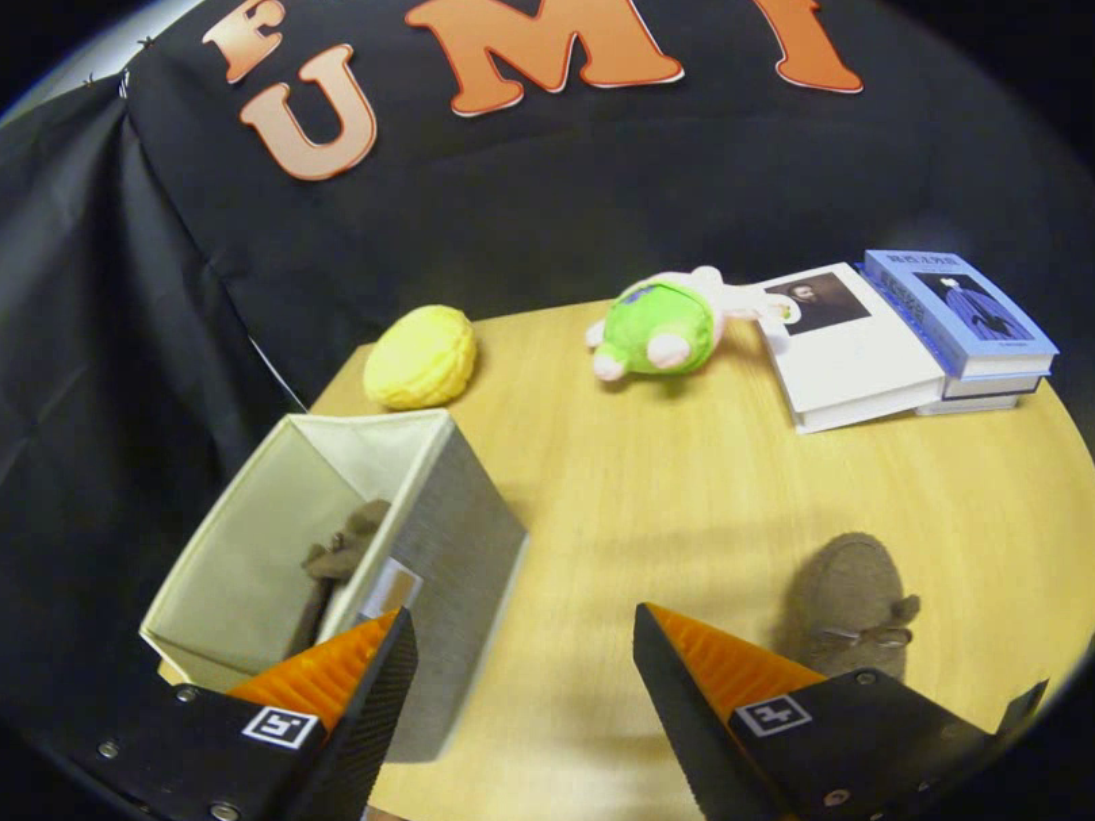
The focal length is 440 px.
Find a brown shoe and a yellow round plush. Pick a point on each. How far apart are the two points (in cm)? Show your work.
Brown shoe: at (339, 563), depth ≈ 36.2 cm
Yellow round plush: at (420, 357), depth ≈ 52.7 cm
Gap across the image ≈ 24.4 cm
Depth gap = 52.7 − 36.2 = 16.5 cm
Distance = √(gap across the image² + depth gap²) = √(24.4² + 16.5²) = 29.5 cm
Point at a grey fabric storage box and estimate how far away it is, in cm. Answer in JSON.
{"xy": [454, 522], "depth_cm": 26.2}
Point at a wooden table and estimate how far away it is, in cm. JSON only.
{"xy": [670, 495], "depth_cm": 36.5}
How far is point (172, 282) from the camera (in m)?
0.675
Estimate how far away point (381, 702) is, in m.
0.094
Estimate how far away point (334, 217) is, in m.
0.686
